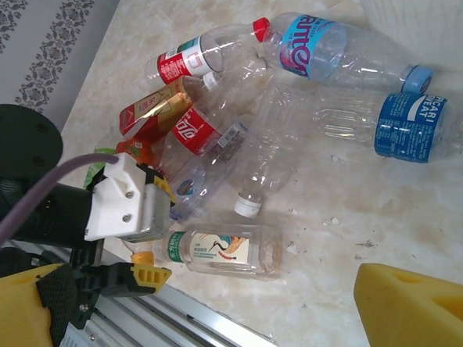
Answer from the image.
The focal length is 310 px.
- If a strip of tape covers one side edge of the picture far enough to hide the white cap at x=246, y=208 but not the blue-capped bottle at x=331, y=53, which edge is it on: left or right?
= left
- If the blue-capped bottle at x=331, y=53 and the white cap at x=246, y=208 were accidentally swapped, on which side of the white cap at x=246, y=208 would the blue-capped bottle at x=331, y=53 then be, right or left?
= left
